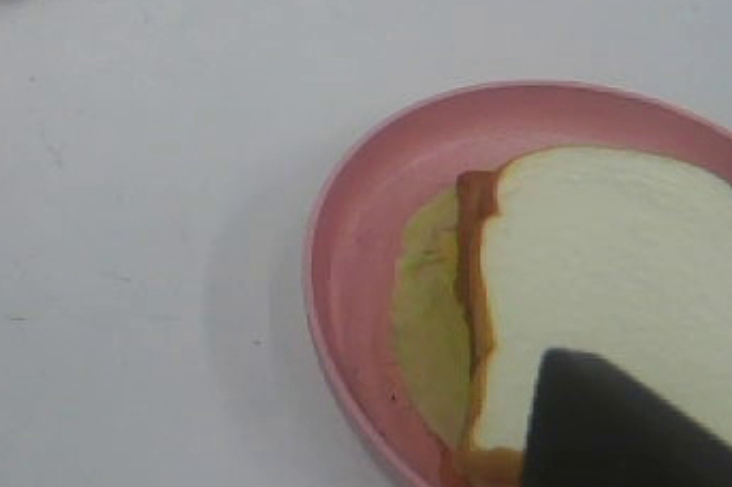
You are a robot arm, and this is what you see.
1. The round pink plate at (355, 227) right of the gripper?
yep
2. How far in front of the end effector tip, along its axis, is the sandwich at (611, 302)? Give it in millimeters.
212
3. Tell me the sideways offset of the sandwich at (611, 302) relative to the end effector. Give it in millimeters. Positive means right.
137
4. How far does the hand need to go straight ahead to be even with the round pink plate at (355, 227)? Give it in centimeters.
28.1
